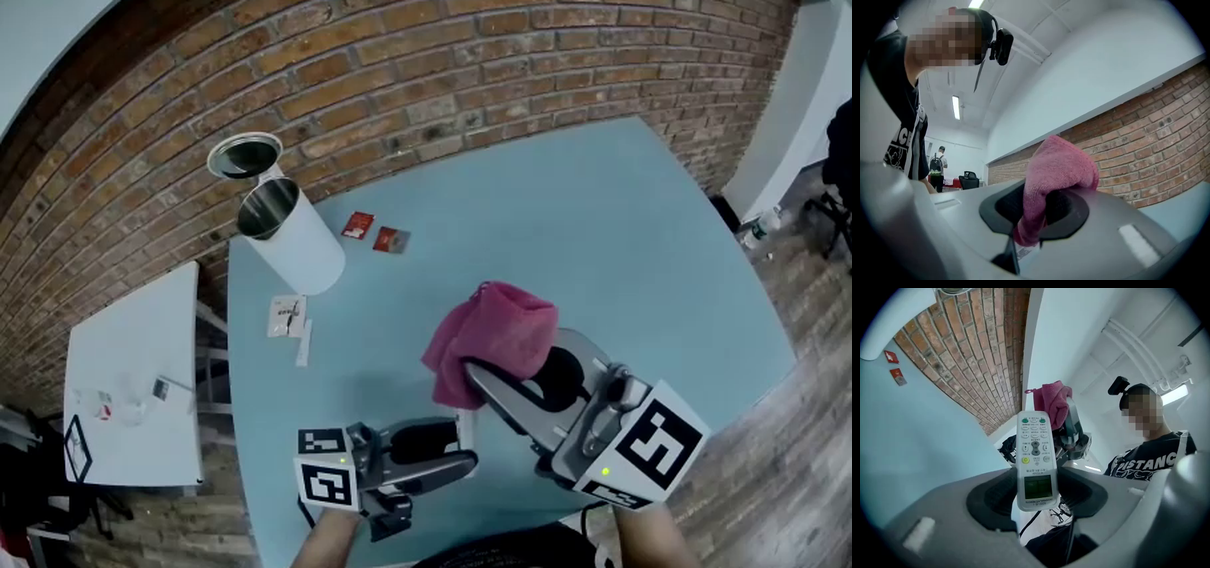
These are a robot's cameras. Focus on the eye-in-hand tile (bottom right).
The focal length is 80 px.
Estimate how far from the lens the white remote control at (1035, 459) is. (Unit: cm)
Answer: 10.3 centimeters.
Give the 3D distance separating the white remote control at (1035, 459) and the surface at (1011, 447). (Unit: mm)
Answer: 2503 millimeters.
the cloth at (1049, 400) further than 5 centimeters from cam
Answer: Yes.
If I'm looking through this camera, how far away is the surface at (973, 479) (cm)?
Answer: 6.5 centimeters.
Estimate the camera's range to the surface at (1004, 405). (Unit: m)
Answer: 1.114 meters.
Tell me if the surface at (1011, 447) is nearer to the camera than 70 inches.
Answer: No.
